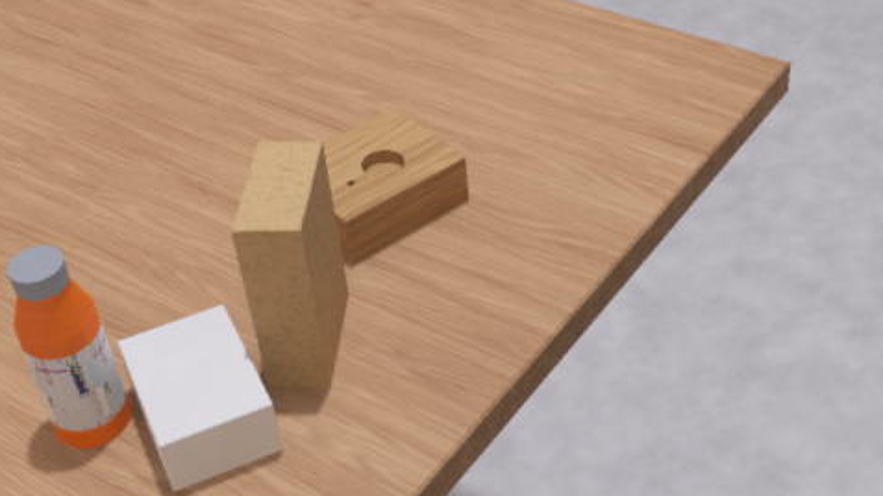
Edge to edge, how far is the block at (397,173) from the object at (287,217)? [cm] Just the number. 2.9
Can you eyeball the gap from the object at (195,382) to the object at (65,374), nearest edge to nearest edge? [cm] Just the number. 0.5
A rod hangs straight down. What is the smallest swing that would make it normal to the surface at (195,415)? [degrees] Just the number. 0
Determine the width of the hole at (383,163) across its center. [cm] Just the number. 3.0
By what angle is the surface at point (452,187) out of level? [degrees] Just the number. 90
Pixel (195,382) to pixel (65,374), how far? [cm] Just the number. 7.1
